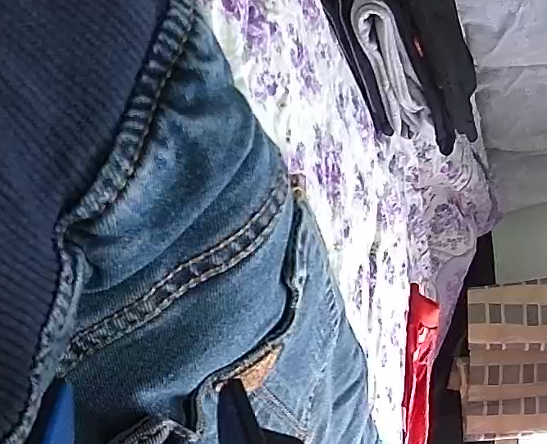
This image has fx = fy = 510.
which nearer the spot at pixel column 425, row 262 vs the spot at pixel column 389, row 391:
the spot at pixel column 389, row 391
the spot at pixel column 419, row 400 z-depth:
31.7 in
deeper of the spot at pixel column 473, row 405 and the spot at pixel column 220, row 17:
the spot at pixel column 473, row 405
estimated depth of the spot at pixel column 417, row 31:
20.1 in
the spot at pixel column 56, row 442 camera range:
3.1 in
distance the spot at pixel column 56, row 442 to the spot at pixel column 425, row 262:
37.2 in
point-to-point distance the spot at pixel column 473, row 405–the spot at pixel column 417, row 31:
32.7 in
